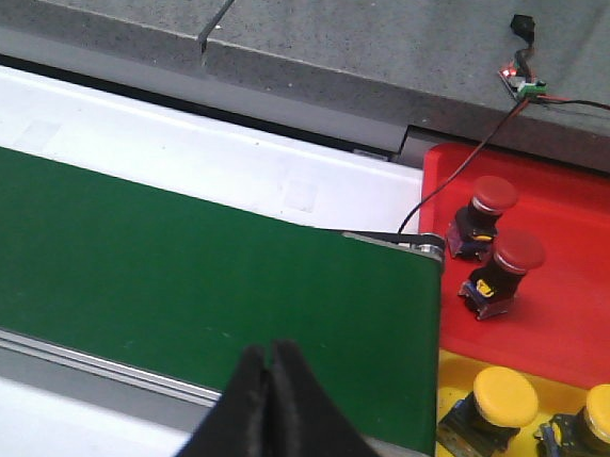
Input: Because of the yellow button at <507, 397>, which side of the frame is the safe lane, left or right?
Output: left
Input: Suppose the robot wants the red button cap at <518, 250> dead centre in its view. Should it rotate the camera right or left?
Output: right
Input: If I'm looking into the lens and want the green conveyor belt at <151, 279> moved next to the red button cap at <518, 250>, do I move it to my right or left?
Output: left
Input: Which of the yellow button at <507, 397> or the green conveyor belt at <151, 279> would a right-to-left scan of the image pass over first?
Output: the yellow button
